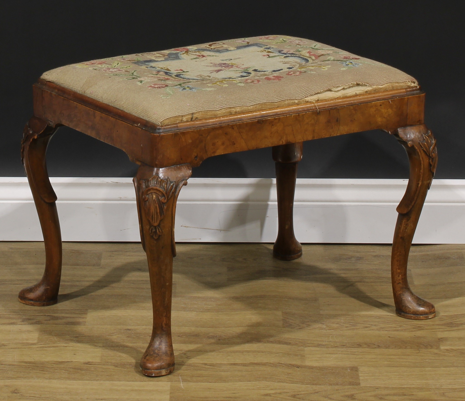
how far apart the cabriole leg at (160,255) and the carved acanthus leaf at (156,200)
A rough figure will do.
about 0.1 m
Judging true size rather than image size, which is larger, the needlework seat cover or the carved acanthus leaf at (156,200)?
the needlework seat cover
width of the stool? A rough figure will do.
about 0.6 m
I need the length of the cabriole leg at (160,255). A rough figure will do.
about 0.3 m
